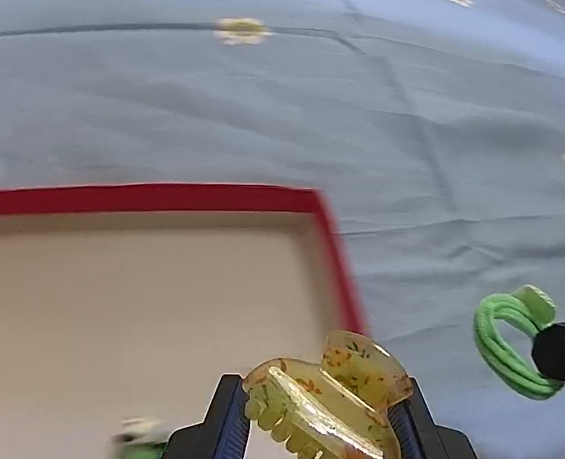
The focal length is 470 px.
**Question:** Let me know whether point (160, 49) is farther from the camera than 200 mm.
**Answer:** yes

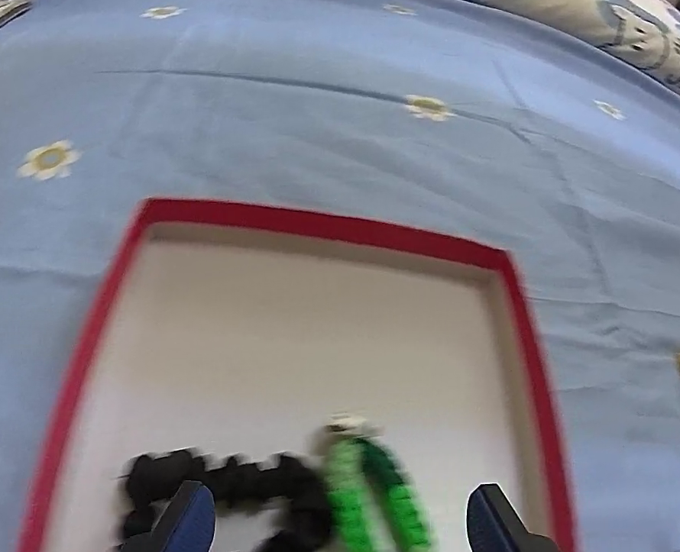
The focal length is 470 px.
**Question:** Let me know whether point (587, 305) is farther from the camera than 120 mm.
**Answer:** yes

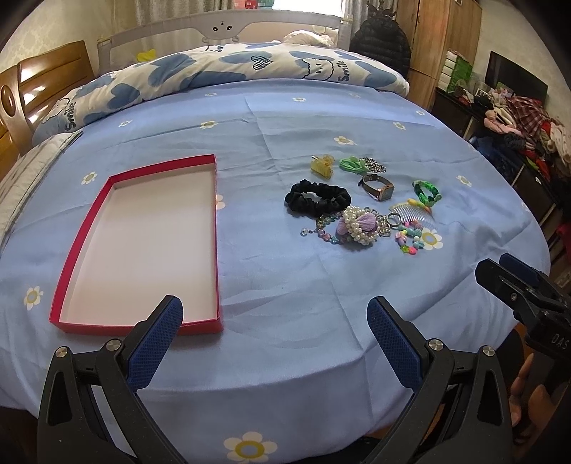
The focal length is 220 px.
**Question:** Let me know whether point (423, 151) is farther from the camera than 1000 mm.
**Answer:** no

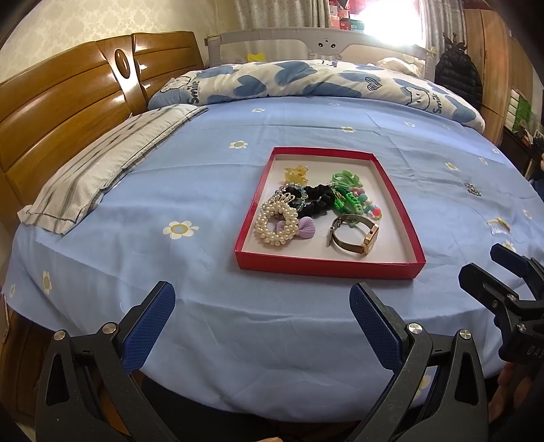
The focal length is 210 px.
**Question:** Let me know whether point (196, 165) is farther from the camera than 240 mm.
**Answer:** yes

